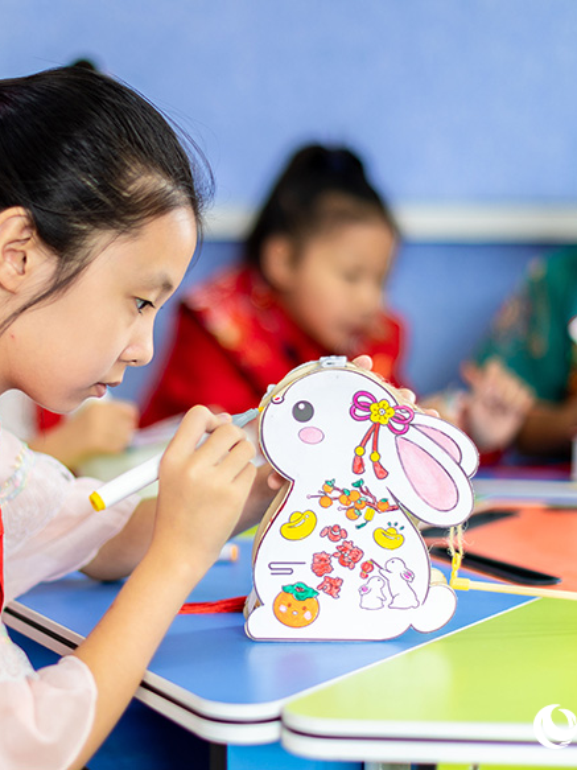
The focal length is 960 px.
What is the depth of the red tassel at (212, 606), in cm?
78.0
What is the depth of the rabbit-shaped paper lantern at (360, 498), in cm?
71.3
